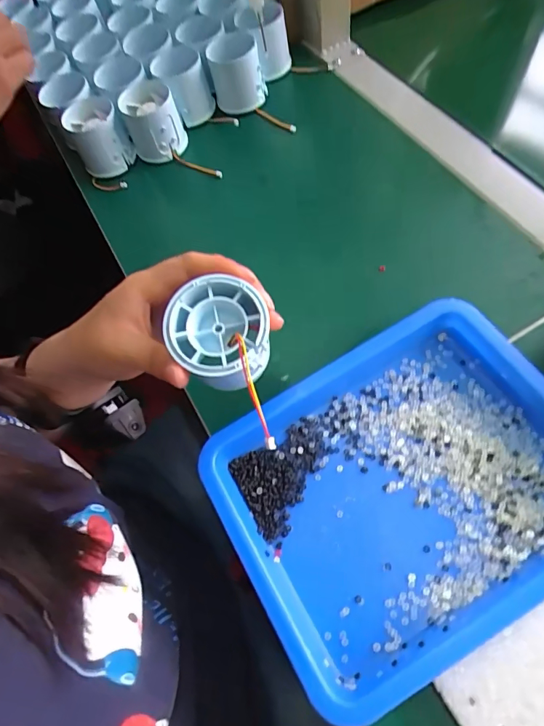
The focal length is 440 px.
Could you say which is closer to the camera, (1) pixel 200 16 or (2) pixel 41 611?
(2) pixel 41 611

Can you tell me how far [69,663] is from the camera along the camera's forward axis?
202mm

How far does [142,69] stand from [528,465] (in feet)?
1.604

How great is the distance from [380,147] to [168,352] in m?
0.329

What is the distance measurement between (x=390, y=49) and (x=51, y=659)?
2.263ft

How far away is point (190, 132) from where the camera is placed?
1.521 feet

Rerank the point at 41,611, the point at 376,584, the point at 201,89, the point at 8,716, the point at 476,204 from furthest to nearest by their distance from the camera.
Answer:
the point at 201,89 > the point at 476,204 > the point at 376,584 > the point at 41,611 > the point at 8,716

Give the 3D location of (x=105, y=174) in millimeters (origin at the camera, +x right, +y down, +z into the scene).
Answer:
(-170, -193, 449)

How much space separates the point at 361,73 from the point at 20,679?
56.7 cm

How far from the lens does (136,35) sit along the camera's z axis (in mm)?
474

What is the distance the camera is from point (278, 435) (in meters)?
0.309

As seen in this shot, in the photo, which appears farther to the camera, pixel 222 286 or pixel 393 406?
pixel 393 406

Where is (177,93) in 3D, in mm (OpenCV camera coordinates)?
(-94, -269, 437)

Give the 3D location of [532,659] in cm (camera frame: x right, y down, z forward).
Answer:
(13.3, 15.2, 22.4)

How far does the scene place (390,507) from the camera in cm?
27.9

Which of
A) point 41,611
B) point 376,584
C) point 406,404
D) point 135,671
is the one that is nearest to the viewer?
point 41,611

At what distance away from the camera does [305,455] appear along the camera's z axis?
0.986 ft

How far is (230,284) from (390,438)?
15.2cm

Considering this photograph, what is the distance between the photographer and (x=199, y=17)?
18.31 inches

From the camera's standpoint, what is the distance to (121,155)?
0.443 meters

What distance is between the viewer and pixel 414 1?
0.501 m

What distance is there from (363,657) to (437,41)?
686 mm

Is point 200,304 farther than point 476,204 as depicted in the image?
No
